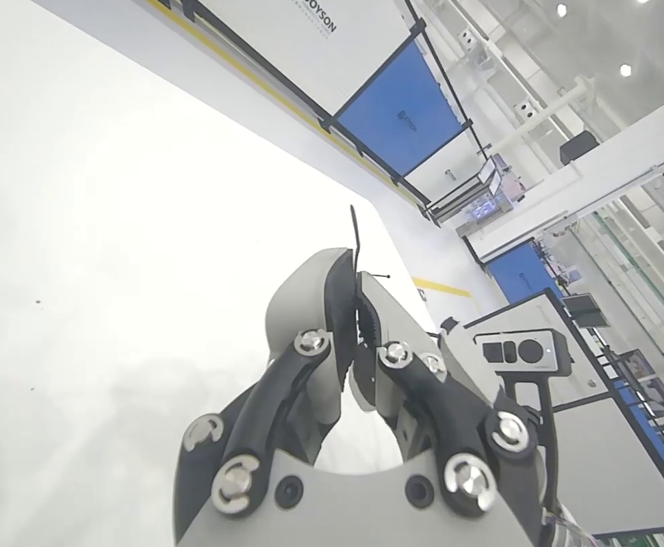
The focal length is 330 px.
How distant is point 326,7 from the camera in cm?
187.0

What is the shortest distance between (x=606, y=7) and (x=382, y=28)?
379.0cm

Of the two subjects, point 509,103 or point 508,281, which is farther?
point 509,103

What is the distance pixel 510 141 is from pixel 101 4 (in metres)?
4.601

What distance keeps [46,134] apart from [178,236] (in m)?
0.112

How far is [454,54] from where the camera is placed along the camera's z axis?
4870 mm

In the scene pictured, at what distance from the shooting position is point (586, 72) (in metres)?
4.134

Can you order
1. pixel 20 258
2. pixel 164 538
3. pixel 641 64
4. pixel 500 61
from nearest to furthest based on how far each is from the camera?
pixel 164 538 < pixel 20 258 < pixel 641 64 < pixel 500 61

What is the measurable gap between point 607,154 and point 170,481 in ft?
14.092

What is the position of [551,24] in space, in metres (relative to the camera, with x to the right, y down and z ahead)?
(3.301, -3.767, 4.325)

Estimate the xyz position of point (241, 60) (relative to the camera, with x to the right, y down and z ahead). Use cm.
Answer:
(-58.2, -139.8, 206.1)

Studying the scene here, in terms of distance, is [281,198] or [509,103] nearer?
[281,198]

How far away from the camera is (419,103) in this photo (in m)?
2.531

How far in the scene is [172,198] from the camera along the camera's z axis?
11.95 inches

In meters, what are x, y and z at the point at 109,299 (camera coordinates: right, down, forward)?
(-0.150, 0.018, 0.220)

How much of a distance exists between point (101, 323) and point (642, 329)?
575.0 centimetres

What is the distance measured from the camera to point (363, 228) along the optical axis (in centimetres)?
62.2

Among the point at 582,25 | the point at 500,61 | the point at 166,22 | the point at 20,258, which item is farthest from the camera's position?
the point at 500,61

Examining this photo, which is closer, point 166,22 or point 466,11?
point 166,22

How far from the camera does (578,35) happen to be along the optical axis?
13.134ft

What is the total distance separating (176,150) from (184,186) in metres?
0.049

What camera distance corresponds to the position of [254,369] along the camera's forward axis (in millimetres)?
276

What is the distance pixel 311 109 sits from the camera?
252.6 centimetres
